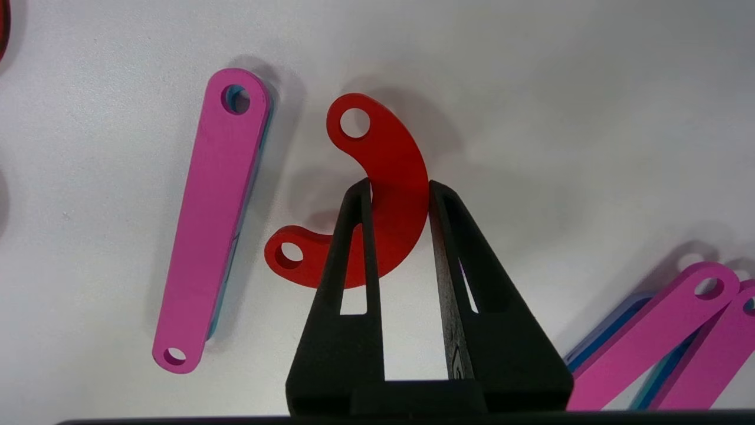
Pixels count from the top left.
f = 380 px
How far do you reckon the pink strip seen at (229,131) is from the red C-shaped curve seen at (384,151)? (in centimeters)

about 5.2 cm

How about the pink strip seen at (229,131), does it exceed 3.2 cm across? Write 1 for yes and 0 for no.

0

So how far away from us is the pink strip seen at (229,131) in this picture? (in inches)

about 4.9 in

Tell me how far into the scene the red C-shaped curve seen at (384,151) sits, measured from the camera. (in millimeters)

about 121 mm

